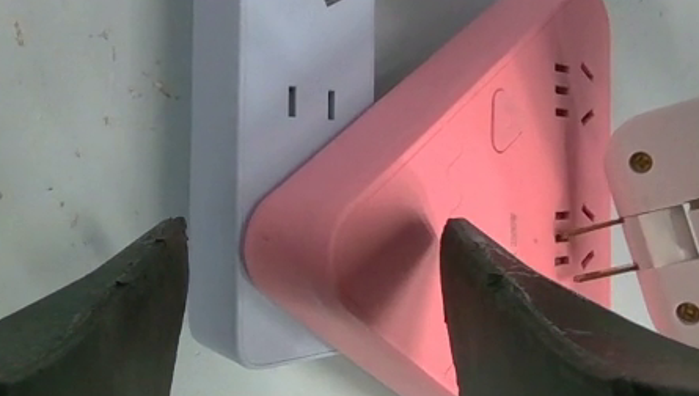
viewer distance to the spot at (691, 277) = 7 in
lens-to-spot at (461, 173) distance = 6 in
true distance the spot at (481, 175) to the spot at (567, 80) = 2 in
the spot at (567, 80) depth value = 8 in
shallower of the spot at (481, 175) and the spot at (586, 344) = the spot at (586, 344)
the spot at (351, 115) camera range = 7 in
